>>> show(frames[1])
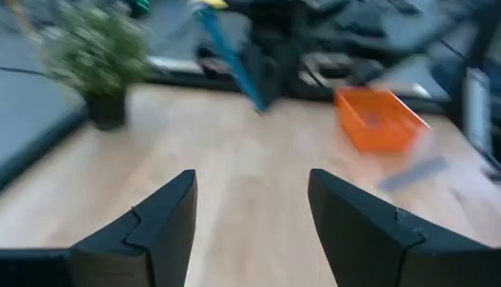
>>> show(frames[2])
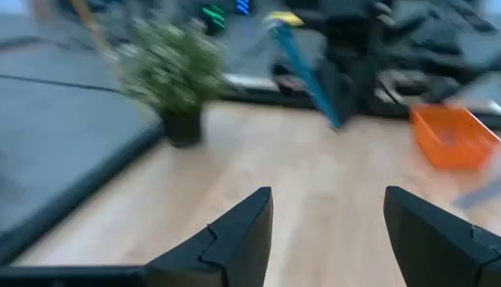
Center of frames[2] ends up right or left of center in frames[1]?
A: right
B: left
B
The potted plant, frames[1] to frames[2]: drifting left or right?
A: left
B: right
B
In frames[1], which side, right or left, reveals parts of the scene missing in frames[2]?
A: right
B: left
A
